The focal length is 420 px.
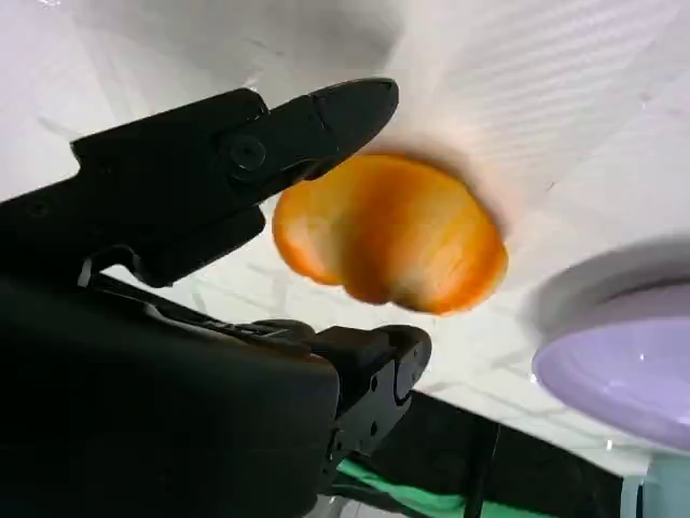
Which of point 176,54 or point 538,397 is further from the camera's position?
point 538,397

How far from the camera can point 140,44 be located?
0.16 m

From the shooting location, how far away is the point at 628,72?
10.7cm

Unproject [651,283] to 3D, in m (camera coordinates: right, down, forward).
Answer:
(0.129, 0.009, 0.176)

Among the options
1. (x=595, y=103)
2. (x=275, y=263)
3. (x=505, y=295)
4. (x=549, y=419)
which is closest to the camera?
(x=595, y=103)

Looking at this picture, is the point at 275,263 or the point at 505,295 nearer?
the point at 505,295

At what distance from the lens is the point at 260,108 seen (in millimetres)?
81

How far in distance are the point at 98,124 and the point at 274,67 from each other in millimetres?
122

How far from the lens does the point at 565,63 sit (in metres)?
0.11

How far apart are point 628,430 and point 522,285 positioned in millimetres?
141

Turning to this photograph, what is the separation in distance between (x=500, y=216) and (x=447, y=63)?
7.2 centimetres

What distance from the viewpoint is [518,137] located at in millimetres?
136

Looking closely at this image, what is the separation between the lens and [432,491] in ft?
2.25

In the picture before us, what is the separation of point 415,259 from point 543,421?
0.35 meters

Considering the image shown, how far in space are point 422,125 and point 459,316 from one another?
157 mm

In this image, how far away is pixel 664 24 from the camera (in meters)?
0.10

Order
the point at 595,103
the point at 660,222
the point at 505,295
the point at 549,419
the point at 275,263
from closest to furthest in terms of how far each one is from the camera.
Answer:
1. the point at 595,103
2. the point at 660,222
3. the point at 505,295
4. the point at 275,263
5. the point at 549,419

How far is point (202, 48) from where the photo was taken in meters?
0.15

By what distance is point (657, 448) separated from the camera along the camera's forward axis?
0.36m

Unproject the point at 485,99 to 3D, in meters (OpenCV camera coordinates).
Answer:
(0.043, -0.050, 0.129)

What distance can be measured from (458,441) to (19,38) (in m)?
0.75

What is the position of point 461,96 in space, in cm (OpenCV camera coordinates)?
(3.6, -5.1, 13.0)

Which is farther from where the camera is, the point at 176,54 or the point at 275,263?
the point at 275,263
